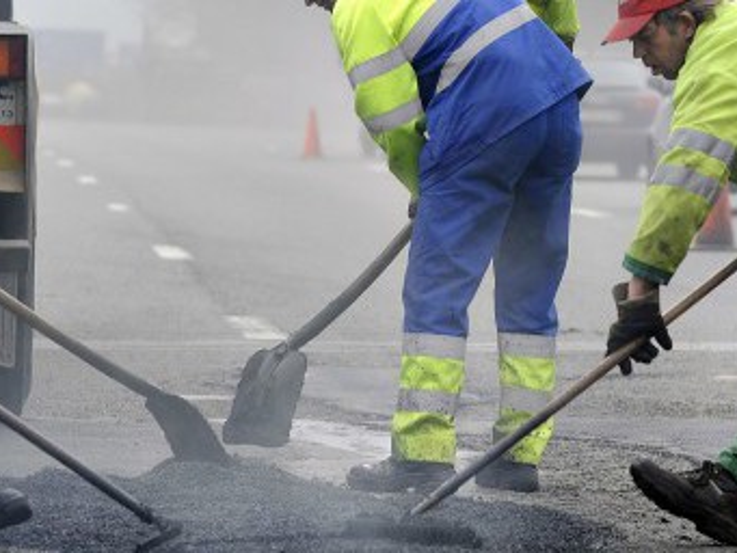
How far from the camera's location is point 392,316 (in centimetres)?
2140

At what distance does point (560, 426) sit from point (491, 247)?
2.42m

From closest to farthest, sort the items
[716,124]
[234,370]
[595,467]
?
1. [716,124]
2. [595,467]
3. [234,370]

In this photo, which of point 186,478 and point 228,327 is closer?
point 186,478

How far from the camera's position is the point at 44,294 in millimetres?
23001

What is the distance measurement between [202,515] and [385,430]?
3.42 metres

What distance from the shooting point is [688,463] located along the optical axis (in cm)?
1305

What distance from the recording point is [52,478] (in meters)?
12.0

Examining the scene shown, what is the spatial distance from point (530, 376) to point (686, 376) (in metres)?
4.67

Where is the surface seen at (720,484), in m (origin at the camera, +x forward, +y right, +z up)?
(10.77, 0.79, -0.47)

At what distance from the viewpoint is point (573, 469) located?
42.1ft

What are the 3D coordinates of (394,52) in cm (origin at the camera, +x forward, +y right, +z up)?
(1187, 6, 55)

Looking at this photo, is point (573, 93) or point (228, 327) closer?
point (573, 93)

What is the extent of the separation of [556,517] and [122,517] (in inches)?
40.3

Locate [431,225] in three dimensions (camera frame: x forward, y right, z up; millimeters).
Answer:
(12028, 157, 127)

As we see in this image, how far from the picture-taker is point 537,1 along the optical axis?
12.9m

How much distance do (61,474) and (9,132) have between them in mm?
2832

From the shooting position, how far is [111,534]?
1063 cm

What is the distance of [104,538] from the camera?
34.6 ft

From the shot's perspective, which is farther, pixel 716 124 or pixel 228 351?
pixel 228 351

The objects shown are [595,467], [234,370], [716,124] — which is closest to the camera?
[716,124]

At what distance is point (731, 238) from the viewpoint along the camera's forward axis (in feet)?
95.0

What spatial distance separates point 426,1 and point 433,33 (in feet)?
0.35
